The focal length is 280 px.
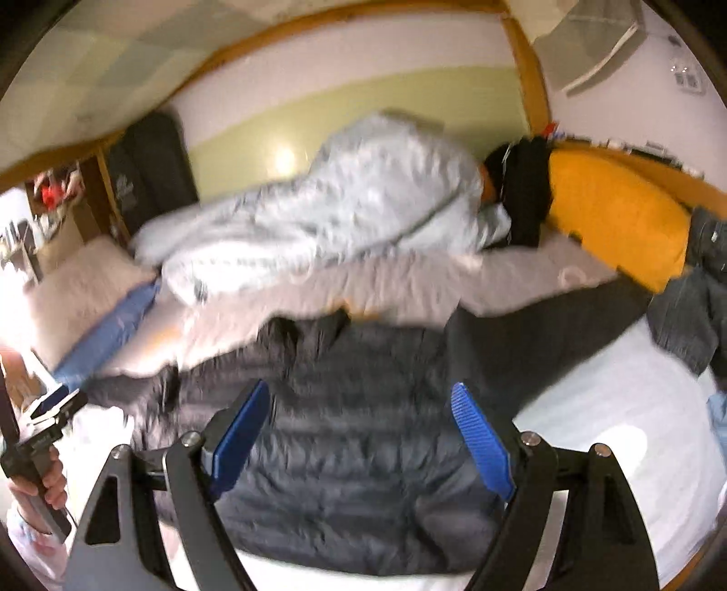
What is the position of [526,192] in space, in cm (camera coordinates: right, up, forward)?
(47.9, 32.9, 65.8)

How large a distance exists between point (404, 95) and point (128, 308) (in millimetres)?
1315

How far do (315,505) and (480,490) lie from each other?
0.169 metres

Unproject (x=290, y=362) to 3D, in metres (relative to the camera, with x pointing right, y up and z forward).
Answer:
(-0.117, -0.092, 0.450)

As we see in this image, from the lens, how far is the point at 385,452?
0.271 m

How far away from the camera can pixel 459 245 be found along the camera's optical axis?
0.647 meters

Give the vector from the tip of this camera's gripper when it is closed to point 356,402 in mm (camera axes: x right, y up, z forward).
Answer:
(-6, -86, 213)

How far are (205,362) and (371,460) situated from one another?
42.4cm

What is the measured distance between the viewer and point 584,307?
35.0cm

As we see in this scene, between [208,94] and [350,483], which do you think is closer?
[350,483]

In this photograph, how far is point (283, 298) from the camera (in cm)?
68.4

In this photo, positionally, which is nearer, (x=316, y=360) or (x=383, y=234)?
(x=316, y=360)

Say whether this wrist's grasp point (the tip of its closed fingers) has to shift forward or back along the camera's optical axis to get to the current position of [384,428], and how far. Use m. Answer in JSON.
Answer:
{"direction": "forward", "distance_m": 0.171}

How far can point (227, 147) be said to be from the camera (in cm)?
92.1

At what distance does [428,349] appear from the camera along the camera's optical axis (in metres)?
0.376

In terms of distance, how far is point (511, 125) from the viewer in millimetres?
823

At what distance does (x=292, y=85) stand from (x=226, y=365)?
3.288 ft

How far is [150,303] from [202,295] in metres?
0.348

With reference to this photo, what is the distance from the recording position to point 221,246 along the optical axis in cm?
74.7

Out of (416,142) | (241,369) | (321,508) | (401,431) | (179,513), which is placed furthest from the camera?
(416,142)

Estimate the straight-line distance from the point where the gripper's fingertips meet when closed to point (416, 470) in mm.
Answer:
181

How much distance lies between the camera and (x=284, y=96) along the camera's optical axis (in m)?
0.816

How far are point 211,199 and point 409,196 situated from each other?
89.9 centimetres

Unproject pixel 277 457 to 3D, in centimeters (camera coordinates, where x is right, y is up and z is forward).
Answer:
(-10.4, -18.8, 30.2)

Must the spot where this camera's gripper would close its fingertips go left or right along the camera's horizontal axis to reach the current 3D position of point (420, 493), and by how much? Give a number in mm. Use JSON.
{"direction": "right", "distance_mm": 55}

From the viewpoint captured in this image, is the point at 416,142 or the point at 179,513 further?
the point at 416,142

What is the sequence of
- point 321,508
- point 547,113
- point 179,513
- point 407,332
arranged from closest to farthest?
point 179,513
point 321,508
point 407,332
point 547,113
